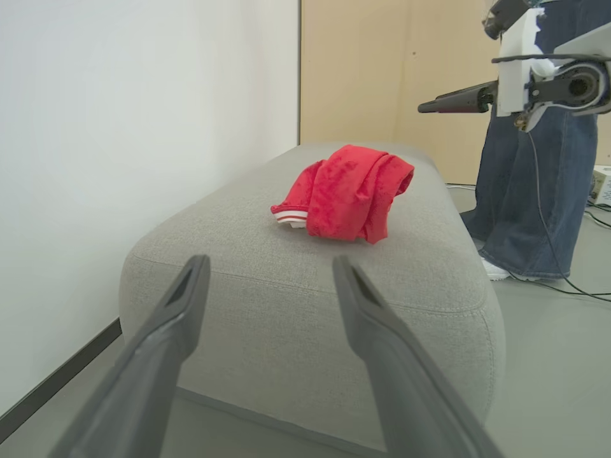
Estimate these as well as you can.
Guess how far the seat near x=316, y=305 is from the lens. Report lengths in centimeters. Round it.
Approximately 37 centimeters.
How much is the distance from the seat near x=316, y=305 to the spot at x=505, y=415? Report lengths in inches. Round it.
Approximately 19 inches.
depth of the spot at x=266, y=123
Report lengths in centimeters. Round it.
Approximately 145 centimeters.
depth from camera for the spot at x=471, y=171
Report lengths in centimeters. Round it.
Approximately 186 centimeters.
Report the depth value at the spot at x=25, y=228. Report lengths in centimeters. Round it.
Approximately 48 centimeters.
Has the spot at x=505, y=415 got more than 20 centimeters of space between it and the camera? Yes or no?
Yes.
